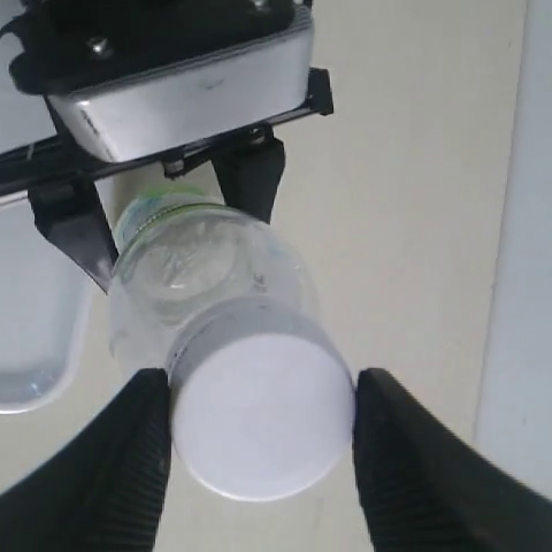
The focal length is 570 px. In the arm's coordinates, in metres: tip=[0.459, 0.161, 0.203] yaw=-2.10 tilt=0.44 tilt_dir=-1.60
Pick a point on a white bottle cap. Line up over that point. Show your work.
White bottle cap: at (259, 420)
Going straight down, the gripper lands at: (104, 254)
Error right in the picture: about -0.010 m (measured in the arm's xy plane; from this camera angle, the point appears right of the landing spot)
Error up in the picture: about 0.009 m (measured in the arm's xy plane; from this camera angle, the point appears below the landing spot)
Picture right, in the arm's axes = (cos(yaw), sin(yaw)) = (cos(-2.10), sin(-2.10)) = (-0.505, -0.863)
Picture up, in the arm's axes = (-sin(yaw), cos(yaw)) = (0.863, -0.505)
Move = error right * picture right + error up * picture up = -0.010 * (-0.505, -0.863) + 0.009 * (0.863, -0.505) = (0.013, 0.004) m
New position = tip + move = (0.459, 0.161) + (0.013, 0.004) = (0.472, 0.165) m
Distance to move = sqrt(0.013^2 + 0.004^2) = 0.014 m
Lined up already (within 0.02 m)? 0.014 < 0.02, so yes
